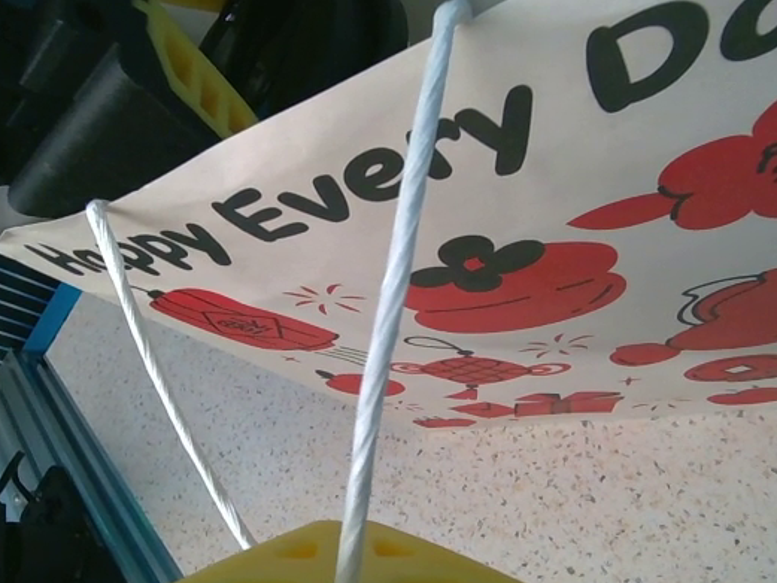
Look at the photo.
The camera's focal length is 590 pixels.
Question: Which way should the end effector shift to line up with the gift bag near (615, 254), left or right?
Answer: right

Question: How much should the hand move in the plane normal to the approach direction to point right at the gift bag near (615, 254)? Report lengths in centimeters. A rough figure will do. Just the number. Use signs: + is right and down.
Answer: [6, -3]

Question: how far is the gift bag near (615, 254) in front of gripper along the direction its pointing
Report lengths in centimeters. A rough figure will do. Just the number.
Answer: 6

